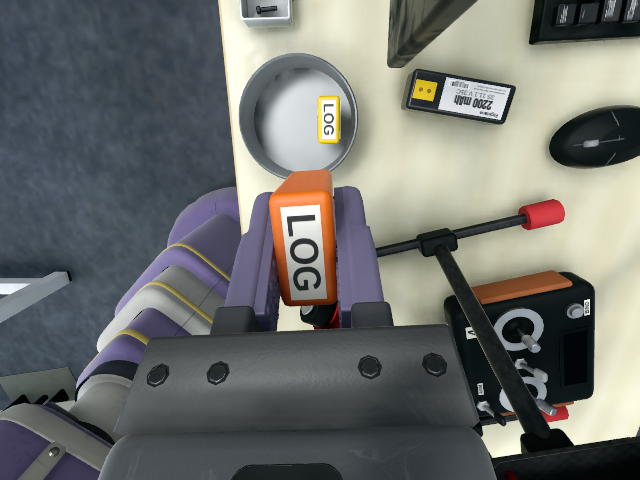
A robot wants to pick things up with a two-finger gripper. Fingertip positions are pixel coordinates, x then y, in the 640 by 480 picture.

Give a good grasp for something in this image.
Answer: [[307, 121], [349, 121]]

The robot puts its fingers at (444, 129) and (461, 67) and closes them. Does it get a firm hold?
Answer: Yes

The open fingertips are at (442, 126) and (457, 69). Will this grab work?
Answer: Yes

